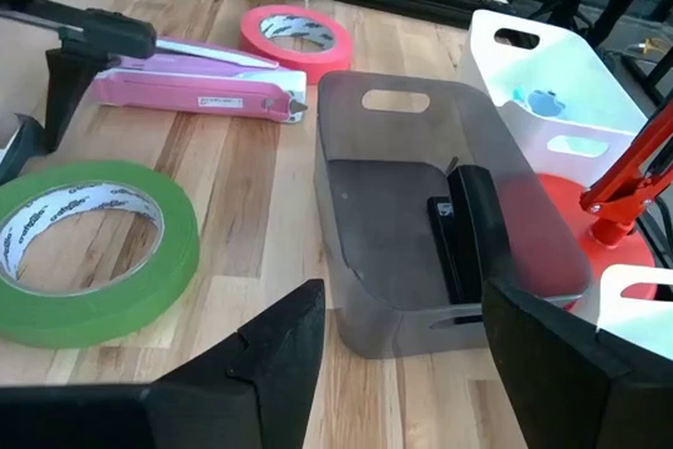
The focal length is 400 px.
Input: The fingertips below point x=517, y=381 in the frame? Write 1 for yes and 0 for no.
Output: 0
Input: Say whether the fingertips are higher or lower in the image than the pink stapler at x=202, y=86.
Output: Lower
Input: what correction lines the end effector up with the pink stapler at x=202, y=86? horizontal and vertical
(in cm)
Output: Left by 15.1 cm, then up by 4.6 cm
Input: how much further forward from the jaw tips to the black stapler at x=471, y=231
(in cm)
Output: Approximately 16.0 cm
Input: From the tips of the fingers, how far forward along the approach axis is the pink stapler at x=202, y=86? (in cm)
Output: Approximately 25.4 cm
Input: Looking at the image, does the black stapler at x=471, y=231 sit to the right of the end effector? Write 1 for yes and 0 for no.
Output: 1
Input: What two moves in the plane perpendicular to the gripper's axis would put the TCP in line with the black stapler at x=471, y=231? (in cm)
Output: Right by 5.7 cm, then down by 4.5 cm
